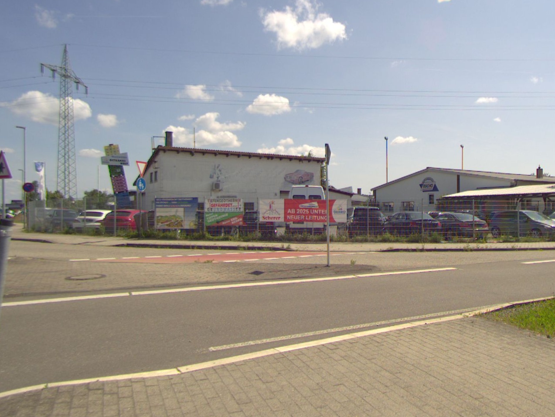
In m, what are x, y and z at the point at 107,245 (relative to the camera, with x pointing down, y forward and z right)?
(1.34, 17.26, -6.37)

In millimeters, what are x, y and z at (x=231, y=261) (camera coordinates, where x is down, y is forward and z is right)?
(1275, 11067, -1131)

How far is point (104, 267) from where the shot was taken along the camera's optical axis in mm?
10353

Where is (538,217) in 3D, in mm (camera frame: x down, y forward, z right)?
(425, 20046, 13027)

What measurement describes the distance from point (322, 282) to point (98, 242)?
13.3 meters

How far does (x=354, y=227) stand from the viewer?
19616 mm

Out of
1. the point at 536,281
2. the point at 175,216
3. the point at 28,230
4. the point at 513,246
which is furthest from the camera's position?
the point at 28,230

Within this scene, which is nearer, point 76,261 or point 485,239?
point 76,261

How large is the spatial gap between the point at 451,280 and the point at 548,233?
1536 cm

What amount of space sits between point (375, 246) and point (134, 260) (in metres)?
9.14

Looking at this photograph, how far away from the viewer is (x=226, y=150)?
1358 inches

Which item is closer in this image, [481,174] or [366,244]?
[366,244]

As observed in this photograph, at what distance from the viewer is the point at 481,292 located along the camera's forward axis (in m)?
7.13

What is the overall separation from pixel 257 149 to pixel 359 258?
24526 mm

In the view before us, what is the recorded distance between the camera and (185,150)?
33.5m

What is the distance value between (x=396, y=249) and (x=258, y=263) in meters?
6.69

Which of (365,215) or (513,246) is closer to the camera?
(513,246)

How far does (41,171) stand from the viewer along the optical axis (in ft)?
169

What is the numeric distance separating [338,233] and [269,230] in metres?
3.13

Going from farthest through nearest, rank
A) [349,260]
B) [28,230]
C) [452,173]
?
1. [452,173]
2. [28,230]
3. [349,260]

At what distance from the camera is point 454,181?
44.3 metres

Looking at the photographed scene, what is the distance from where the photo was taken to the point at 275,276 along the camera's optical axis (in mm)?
9135

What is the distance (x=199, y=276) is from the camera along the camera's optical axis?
8967 mm
